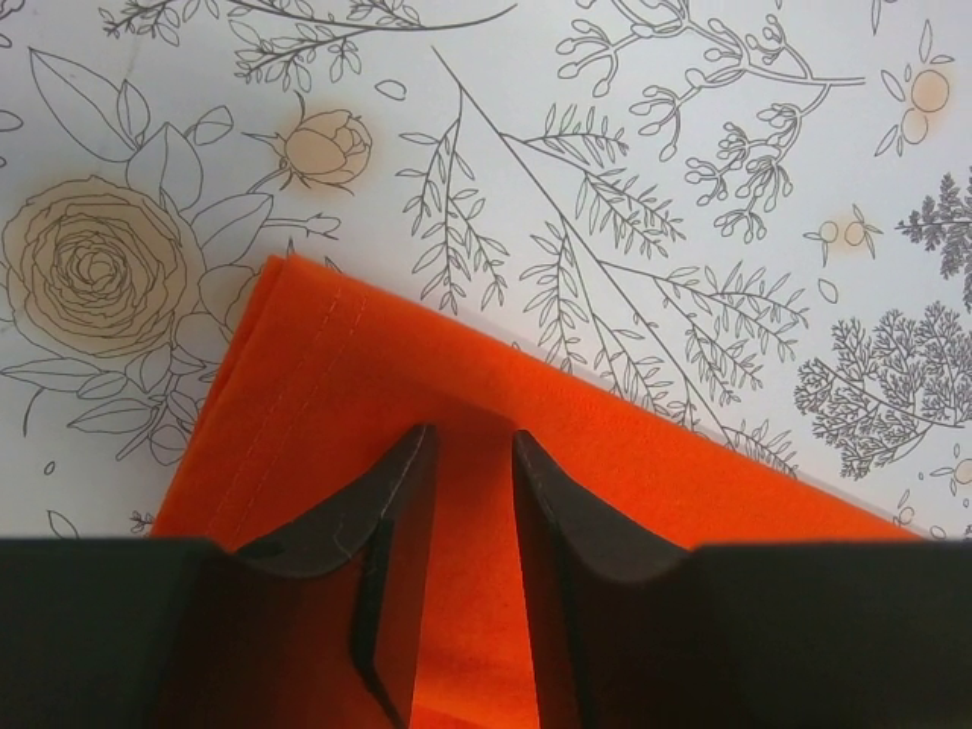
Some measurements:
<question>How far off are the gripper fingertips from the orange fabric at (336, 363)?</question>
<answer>3.9 centimeters.</answer>
